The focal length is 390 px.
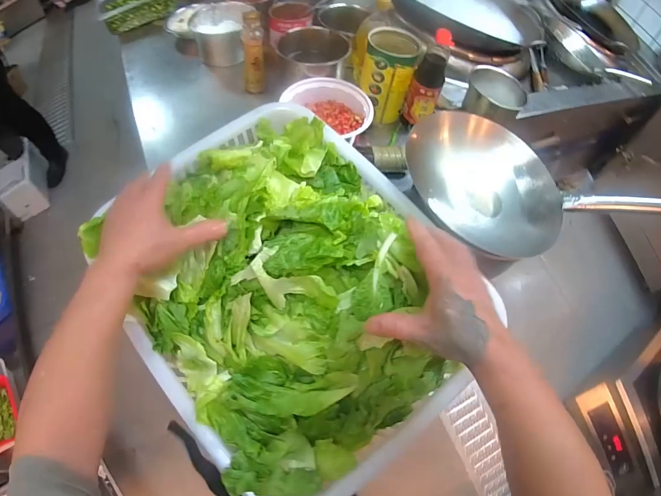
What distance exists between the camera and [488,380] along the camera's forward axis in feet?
1.021

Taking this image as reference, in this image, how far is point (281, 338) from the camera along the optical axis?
1.379 feet

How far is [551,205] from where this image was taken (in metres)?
0.545

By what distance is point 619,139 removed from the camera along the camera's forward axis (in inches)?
52.55

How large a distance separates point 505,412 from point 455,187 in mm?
381

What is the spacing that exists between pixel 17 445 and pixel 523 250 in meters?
0.645

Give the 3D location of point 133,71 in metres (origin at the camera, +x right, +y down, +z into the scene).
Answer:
(-0.496, -0.469, 0.829)

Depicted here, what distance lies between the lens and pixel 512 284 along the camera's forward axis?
1784 millimetres

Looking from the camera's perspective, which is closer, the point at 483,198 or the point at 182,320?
the point at 182,320

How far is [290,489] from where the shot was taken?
34.6 centimetres

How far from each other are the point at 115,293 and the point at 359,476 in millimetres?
311

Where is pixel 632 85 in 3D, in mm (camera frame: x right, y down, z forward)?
(1103, -642, 1010)

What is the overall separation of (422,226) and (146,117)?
0.669m

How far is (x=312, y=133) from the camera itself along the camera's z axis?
1.844 ft

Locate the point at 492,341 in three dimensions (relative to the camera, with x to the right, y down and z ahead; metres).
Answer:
(0.148, 0.082, 0.323)

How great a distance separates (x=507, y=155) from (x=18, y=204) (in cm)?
201.6

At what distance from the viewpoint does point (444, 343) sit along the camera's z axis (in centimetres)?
33.5

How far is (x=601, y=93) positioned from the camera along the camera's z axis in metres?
1.013

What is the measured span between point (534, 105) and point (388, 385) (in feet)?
3.058
